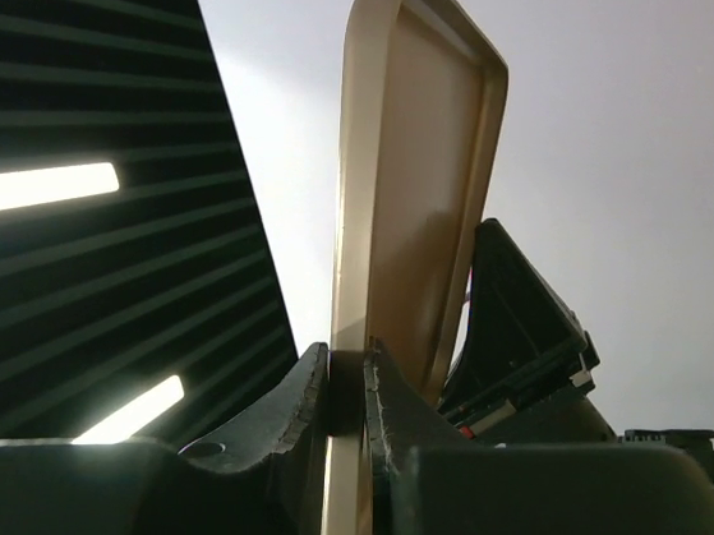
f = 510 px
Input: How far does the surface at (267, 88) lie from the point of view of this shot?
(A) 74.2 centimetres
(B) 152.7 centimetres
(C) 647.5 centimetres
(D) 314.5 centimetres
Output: A
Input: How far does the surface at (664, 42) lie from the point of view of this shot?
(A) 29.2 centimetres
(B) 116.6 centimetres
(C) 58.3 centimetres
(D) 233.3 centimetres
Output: C
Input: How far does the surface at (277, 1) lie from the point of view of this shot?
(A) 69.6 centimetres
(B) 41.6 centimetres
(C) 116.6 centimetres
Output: A
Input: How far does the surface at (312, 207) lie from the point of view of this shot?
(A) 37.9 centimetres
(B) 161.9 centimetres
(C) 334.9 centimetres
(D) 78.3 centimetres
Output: D
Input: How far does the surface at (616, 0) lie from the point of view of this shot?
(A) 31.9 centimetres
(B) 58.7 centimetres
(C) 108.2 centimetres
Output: B
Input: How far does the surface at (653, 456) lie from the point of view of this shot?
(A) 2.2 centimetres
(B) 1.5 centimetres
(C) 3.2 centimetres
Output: C
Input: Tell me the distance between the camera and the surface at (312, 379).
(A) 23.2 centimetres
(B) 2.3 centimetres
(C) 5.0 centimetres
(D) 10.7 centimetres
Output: D
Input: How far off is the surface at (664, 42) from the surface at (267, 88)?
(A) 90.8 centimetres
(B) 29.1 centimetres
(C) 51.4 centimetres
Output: C
